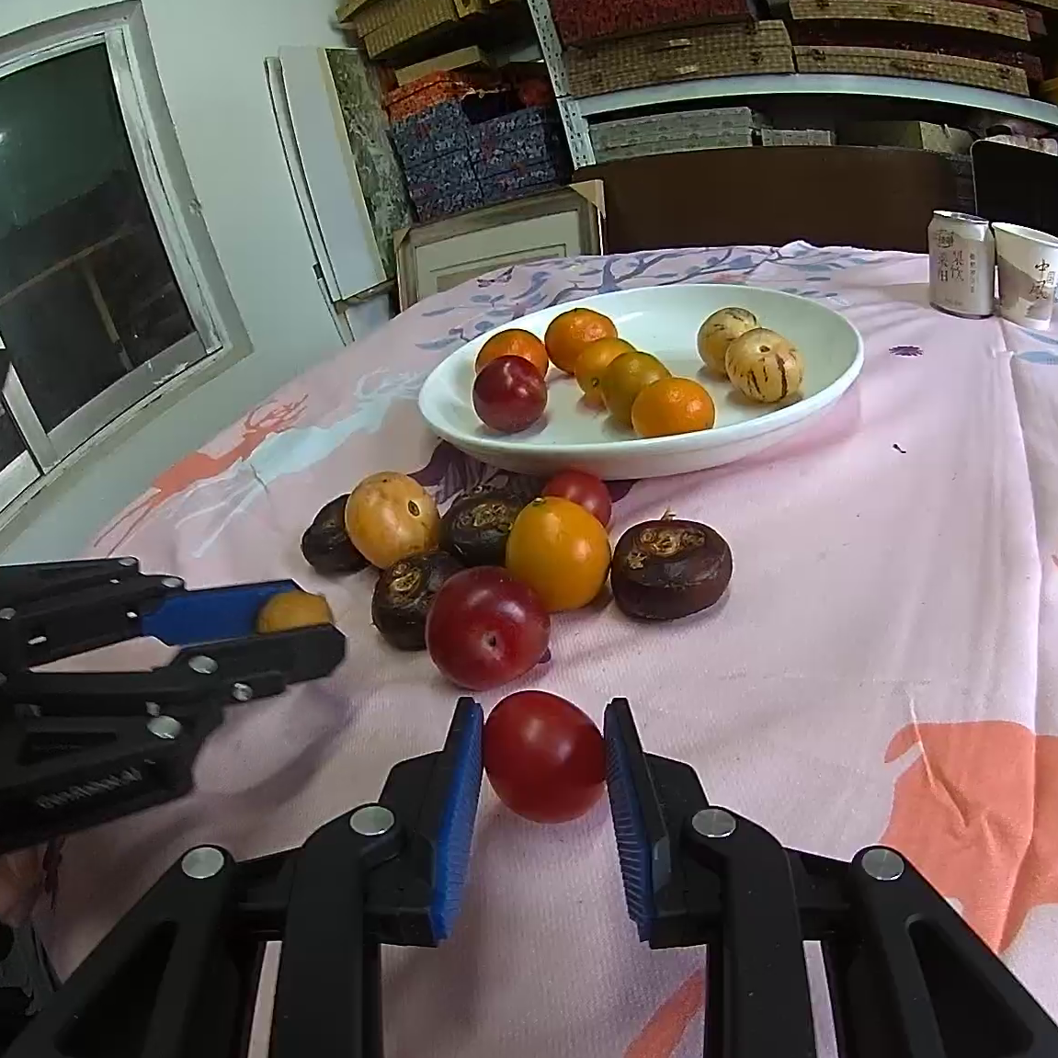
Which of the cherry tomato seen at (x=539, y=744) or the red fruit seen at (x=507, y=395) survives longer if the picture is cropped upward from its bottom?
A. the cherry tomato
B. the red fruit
B
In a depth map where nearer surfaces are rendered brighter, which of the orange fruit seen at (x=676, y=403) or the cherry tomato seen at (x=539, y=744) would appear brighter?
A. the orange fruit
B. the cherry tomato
B
